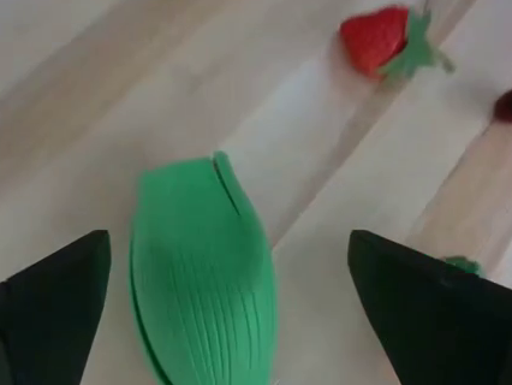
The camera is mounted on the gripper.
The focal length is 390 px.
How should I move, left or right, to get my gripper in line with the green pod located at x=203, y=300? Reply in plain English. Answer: To grasp the green pod located at x=203, y=300, the jaws have to slide left.
